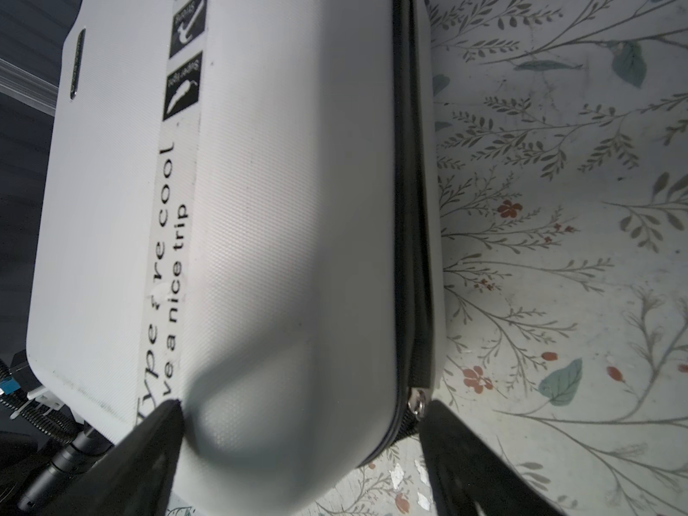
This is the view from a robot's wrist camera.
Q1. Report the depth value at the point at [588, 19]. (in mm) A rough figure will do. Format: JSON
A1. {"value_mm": 243}

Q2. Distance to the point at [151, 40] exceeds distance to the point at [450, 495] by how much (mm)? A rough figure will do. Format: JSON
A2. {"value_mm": 43}

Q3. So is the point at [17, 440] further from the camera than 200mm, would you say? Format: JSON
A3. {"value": true}

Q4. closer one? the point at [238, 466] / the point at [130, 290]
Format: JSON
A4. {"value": "point at [238, 466]"}

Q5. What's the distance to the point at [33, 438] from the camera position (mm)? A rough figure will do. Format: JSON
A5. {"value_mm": 272}

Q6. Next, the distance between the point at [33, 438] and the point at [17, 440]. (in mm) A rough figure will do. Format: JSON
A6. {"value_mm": 19}

